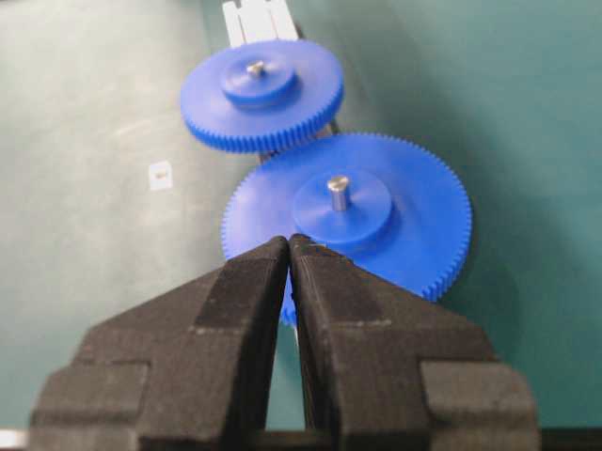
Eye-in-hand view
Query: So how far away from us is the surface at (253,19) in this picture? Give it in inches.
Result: 23.3 inches
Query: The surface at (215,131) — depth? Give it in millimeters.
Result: 404 millimeters
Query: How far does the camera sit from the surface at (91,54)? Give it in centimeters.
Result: 61.2 centimeters
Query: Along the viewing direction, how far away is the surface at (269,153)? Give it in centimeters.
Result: 43.3 centimeters
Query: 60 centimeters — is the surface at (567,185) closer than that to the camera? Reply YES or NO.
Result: YES
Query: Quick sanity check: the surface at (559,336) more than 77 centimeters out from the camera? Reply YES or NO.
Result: NO
